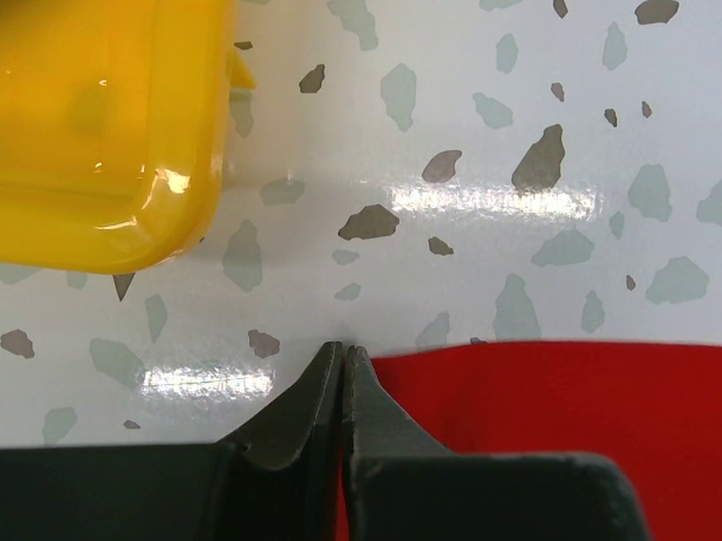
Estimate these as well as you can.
I want to know how far the surface at (x=652, y=276) is from the camera.
That's 152 mm.

How much distance separates the camera from the surface at (x=116, y=347)?
Close to 149 mm.

What is the depth value of the surface at (x=540, y=122)?
The surface at (x=540, y=122) sits about 146 mm away.

Tell me the distance from the viewpoint to the surface at (x=624, y=195).
149 mm, roughly.

Say whether the surface at (x=299, y=255) is located less than 60 mm from the camera that shot this. Reply YES or NO.
NO

Is the surface at (x=519, y=429) less than 200 mm from the camera? Reply YES or NO.
YES

How far away does the surface at (x=706, y=450) sit from the point where this was shot?
The surface at (x=706, y=450) sits about 155 mm away.

